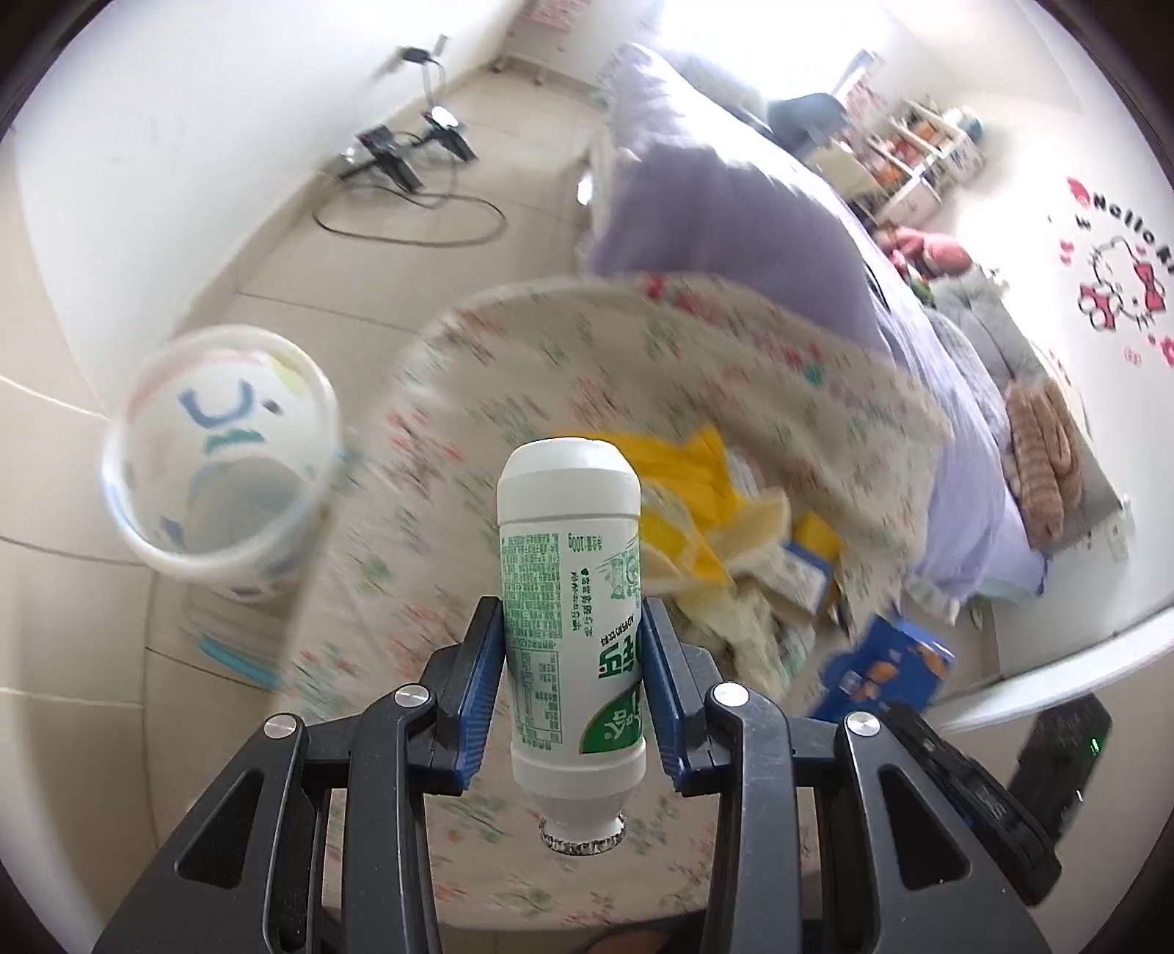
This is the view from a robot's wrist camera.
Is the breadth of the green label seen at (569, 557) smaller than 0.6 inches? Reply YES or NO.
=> NO
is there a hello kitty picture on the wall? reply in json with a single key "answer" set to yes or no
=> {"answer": "yes"}
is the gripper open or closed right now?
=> closed around something
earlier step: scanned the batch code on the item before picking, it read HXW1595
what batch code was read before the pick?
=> the batch code was HXW1595.
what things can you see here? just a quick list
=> bottle, floral cloth, bucket, wrappers, blue box, bed, cables
